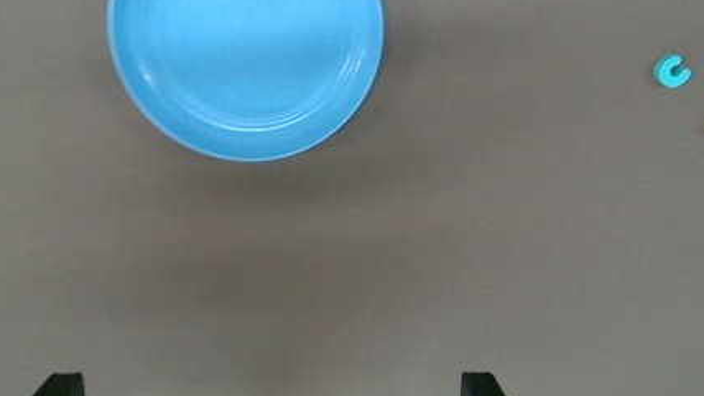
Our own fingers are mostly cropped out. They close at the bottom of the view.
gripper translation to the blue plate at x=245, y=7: 0.041 m to the left / 0.136 m up / 0.318 m forward.
